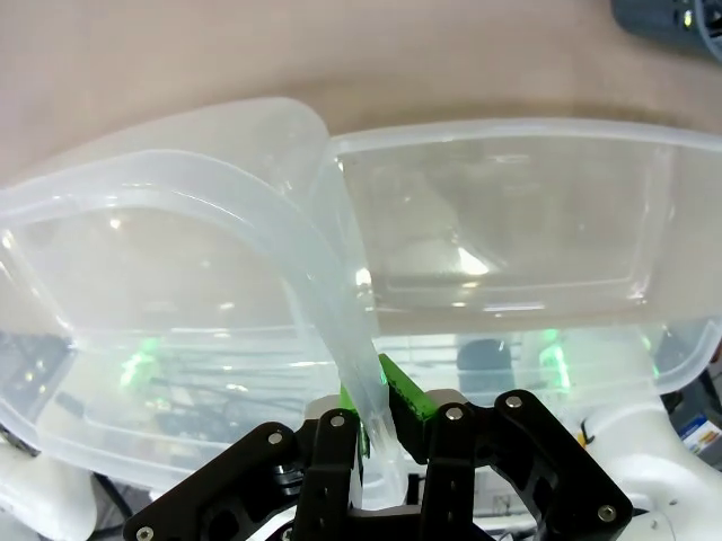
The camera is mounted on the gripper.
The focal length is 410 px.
Query: I need the actual distance from the spot at (181, 52) to the spot at (37, 113), not the on-screen one.
Result: 20 centimetres.
Query: please estimate depth for the spot at (464, 343)
Result: 39 centimetres.
Query: Check whether the spot at (392, 69) lies at a greater depth than the spot at (70, 131).
Result: No.
Query: is the spot at (458, 109) further away than 10 centimetres from cam
Result: Yes.
Query: Estimate, in the real 3D scene, the distance from the spot at (458, 109) to the spot at (431, 69).
Result: 4 centimetres.
Query: The spot at (37, 113) is how far from the camera?
Result: 30 centimetres.
Query: Where along the depth axis is the spot at (431, 69), counting from the camera?
Result: 26 centimetres.
Query: Is the spot at (181, 52) more distant from the camera than 14 centimetres?
Result: Yes.
